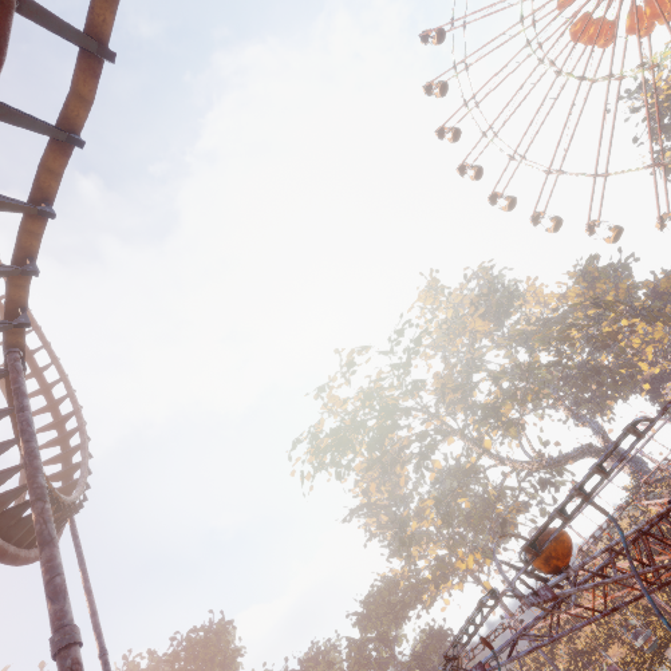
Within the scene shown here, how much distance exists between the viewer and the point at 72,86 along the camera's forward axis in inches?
179

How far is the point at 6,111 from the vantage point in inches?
150

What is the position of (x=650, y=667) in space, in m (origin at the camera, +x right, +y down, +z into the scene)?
(14.35, 15.24, 20.46)

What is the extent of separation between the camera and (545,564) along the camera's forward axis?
5.18m

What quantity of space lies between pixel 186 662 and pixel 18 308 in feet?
215

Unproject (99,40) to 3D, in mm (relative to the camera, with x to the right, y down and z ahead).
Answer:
(-2555, -3182, 4505)

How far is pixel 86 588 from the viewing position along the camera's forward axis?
387 inches

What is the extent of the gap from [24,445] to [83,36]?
13.8 feet

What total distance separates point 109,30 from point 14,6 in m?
1.36

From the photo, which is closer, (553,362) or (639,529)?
(639,529)

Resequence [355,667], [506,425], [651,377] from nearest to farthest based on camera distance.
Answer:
[506,425] → [355,667] → [651,377]

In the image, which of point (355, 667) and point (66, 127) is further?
point (355, 667)

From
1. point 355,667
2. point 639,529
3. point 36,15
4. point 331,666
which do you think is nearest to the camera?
point 36,15

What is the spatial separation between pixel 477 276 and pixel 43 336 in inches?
1686

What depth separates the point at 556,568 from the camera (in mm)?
5161

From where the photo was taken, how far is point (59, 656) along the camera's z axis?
3.01 m

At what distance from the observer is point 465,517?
54.8 m

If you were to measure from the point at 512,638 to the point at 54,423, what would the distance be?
17110 mm

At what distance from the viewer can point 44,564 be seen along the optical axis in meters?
3.49

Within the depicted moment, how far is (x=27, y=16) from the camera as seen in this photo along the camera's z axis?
141 inches

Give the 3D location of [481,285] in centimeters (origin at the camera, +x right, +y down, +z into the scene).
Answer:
(1677, -571, 5082)

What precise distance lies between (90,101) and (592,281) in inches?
2874

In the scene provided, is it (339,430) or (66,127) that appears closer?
(66,127)
